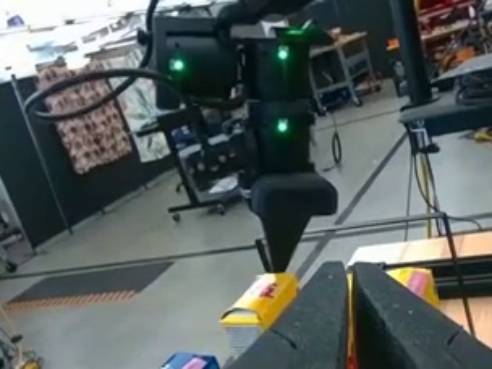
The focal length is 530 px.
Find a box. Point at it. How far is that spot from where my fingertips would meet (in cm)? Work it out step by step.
Where the fingertips would meet: at (349, 284), depth ~ 11.0 cm
Box: at (269, 295), depth ~ 43.6 cm
Ahead = object depth - fingertip depth = 43.6 - 11.0 = 32.6 cm
Right of the fingertips ~ -3.6 cm
Down from the fingertips ~ 6.6 cm
Distance = sqrt(ahead**2 + right**2 + down**2) = sqrt(32.6**2 + (-3.6)**2 + 6.6**2) = 33.5 cm
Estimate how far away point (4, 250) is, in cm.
498.4
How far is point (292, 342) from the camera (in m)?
0.070
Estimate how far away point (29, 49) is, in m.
5.265
